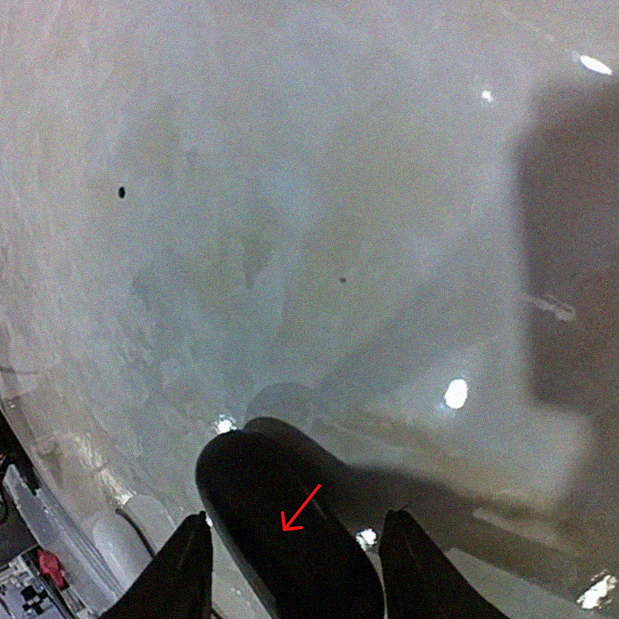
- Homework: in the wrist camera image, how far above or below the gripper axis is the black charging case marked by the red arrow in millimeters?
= 3 up
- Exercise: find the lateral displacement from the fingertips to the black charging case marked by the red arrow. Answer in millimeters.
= 3 left
